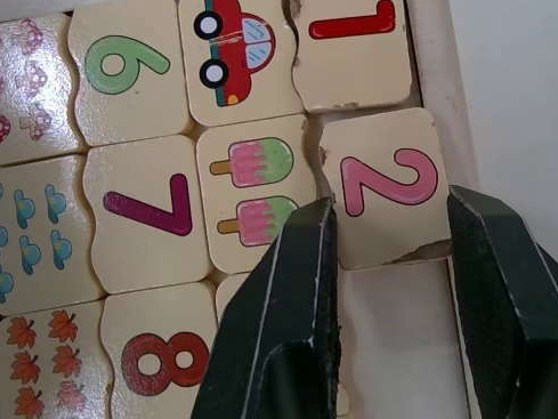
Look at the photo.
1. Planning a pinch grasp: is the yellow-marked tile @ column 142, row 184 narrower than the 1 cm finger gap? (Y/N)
N
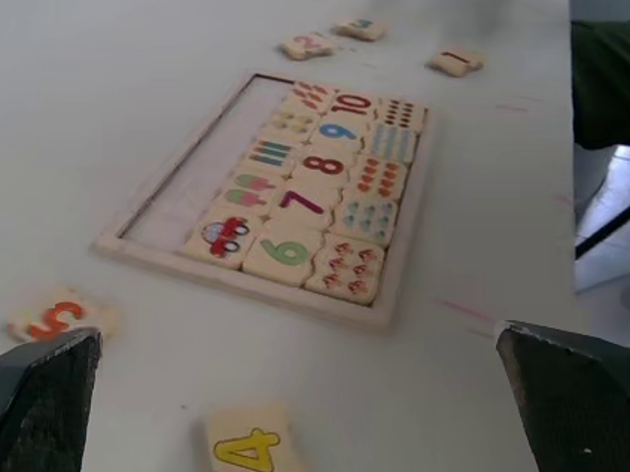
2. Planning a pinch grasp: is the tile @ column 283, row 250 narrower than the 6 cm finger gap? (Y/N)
Y
